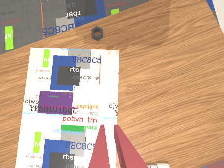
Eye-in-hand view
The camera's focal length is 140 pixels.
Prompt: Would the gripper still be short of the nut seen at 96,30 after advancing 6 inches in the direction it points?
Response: Yes.

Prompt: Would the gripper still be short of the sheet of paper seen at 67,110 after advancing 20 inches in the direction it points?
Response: No.

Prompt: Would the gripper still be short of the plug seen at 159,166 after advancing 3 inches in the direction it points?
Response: Yes.

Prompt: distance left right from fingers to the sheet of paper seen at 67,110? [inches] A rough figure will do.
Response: 3 inches to the left.

